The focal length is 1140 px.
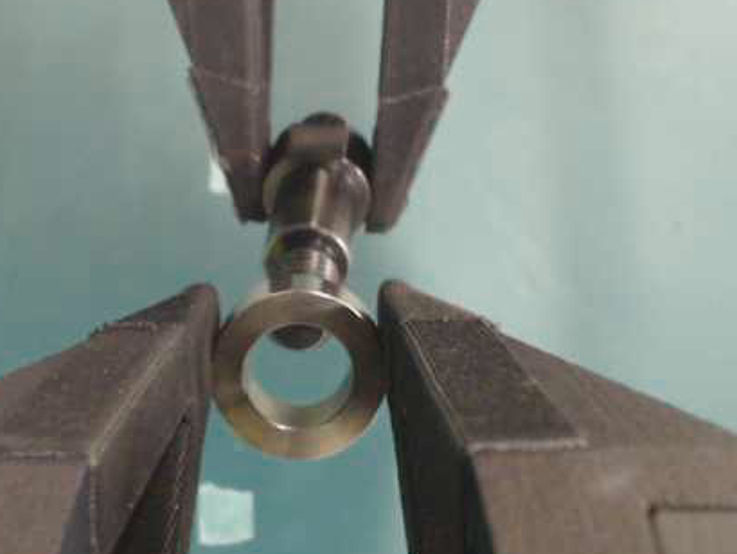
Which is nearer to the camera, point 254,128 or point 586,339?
point 254,128

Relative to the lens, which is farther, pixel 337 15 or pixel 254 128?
pixel 337 15

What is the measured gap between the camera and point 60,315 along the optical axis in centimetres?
23.7

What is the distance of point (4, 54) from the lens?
266 millimetres

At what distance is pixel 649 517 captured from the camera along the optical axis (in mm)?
77

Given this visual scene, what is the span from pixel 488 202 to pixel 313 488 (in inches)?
3.12

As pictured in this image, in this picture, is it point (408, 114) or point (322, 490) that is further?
point (322, 490)

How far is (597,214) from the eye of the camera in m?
0.267

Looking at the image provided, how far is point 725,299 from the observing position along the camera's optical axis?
0.261 meters

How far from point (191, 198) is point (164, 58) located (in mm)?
40

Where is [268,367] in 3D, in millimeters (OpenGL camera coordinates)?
(-21, -19, -243)

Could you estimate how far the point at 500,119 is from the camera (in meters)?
0.276

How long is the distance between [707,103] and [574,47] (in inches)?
1.40

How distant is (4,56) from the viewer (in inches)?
10.47

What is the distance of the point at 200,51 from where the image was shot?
15.3 cm

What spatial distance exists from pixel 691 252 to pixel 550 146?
1.61 inches

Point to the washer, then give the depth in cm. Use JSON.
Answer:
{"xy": [297, 369], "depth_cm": 24.4}

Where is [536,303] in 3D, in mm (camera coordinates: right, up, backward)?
(37, -6, -254)
